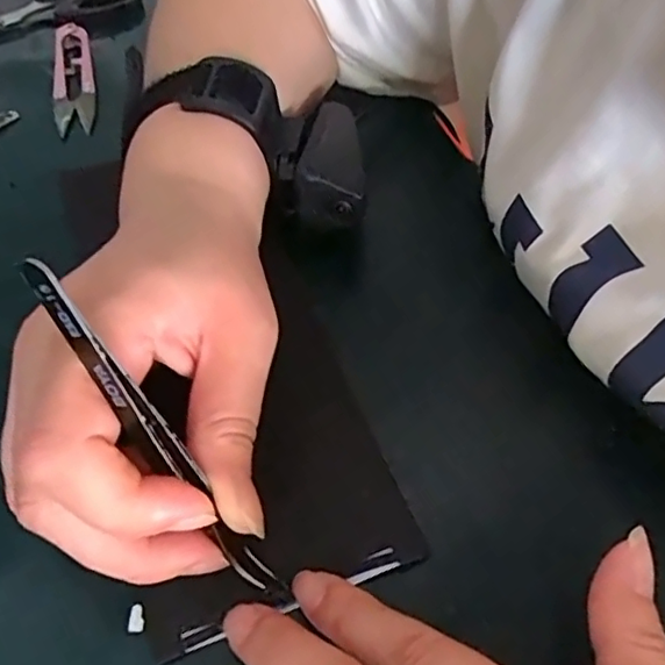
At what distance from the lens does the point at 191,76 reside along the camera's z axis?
0.888 ft

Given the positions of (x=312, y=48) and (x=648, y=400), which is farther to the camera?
(x=312, y=48)

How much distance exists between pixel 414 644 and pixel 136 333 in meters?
0.107

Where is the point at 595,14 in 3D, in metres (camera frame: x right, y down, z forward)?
(0.088, -0.106, 0.222)

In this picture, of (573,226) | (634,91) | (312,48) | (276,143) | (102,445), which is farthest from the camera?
(312,48)

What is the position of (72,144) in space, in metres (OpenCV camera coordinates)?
(-0.137, -0.099, 0.349)

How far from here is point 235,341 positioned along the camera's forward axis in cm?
19.9

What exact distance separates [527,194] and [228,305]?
0.118m

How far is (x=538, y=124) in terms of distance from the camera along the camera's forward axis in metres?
0.243

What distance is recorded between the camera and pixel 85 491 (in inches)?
6.17

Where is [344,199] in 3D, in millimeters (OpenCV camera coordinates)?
(5, -55, 274)

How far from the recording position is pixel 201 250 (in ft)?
0.665

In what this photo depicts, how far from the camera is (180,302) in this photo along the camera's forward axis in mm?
191

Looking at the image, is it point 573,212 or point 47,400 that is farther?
point 573,212

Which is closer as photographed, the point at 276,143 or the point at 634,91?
the point at 634,91

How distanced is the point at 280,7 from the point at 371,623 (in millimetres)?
279

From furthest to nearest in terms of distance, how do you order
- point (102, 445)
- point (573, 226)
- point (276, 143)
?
point (276, 143), point (573, 226), point (102, 445)

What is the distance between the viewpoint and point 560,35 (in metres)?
0.233

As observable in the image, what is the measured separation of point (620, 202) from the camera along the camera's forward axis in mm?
219

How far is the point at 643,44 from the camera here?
20.2 centimetres

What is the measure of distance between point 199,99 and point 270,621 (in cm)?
19.3

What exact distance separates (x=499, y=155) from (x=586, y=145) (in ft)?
0.136

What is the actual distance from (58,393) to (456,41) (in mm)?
224
